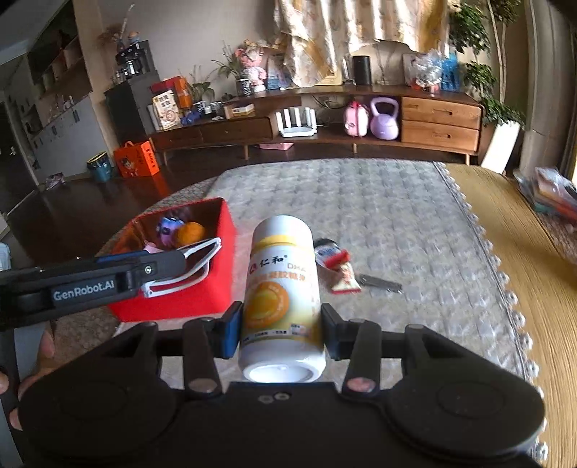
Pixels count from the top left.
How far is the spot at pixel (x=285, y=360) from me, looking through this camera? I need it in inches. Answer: 4.0 in
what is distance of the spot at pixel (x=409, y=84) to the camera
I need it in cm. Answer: 139.7 cm
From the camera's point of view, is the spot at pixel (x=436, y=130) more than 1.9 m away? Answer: no
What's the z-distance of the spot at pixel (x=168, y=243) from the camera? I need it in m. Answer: 0.407 m
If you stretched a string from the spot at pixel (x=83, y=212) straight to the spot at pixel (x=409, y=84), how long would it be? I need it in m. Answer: 2.839 m
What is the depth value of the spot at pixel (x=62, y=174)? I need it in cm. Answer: 295.2 cm
